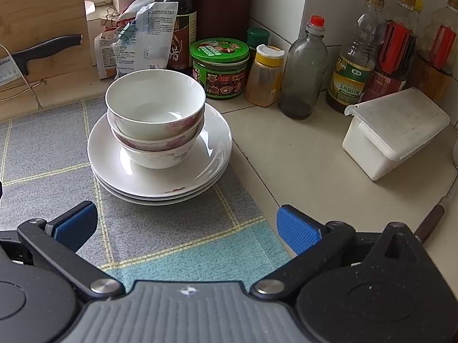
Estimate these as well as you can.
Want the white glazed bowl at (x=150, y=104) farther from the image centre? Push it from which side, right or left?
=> right
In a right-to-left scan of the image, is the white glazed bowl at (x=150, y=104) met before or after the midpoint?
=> after
